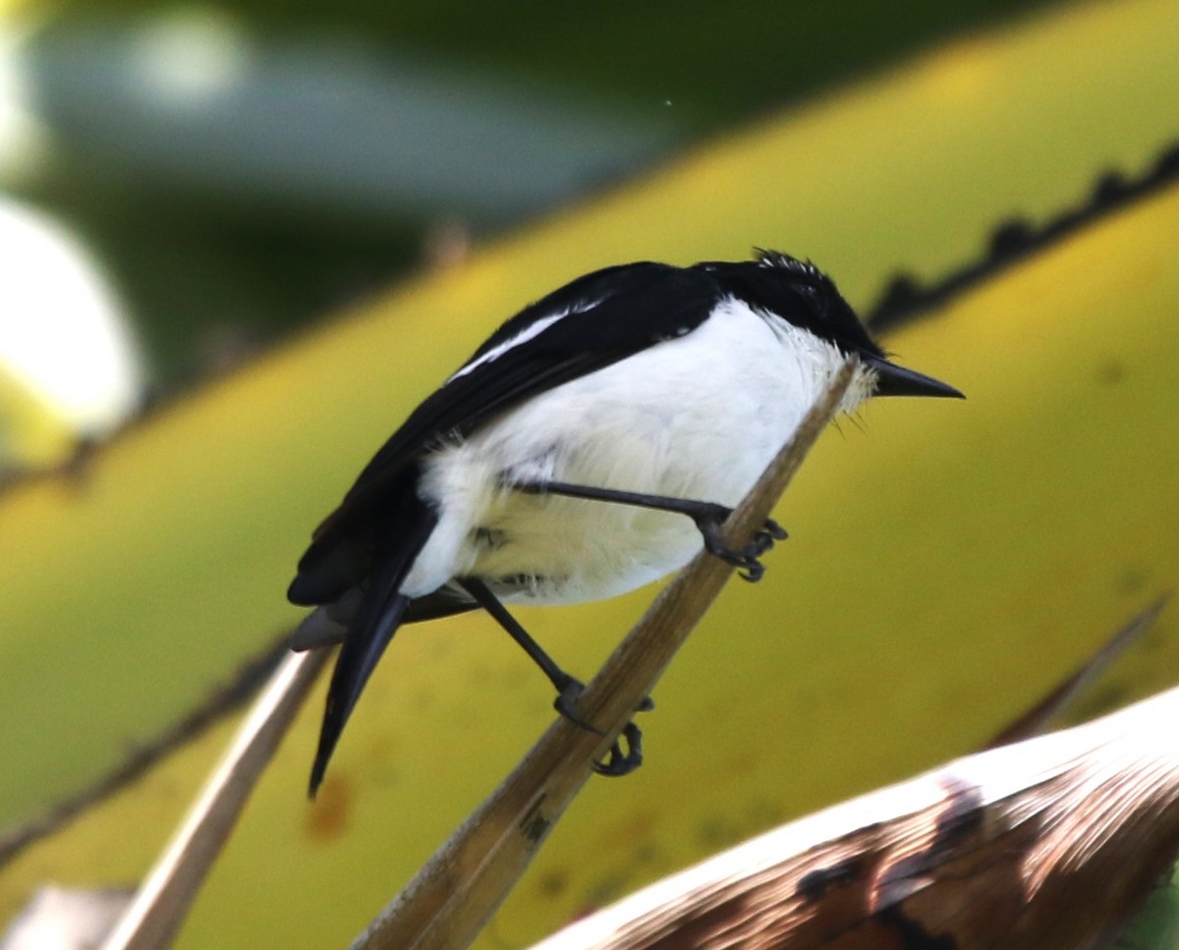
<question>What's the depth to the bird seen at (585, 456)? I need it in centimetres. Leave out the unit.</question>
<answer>42.6</answer>
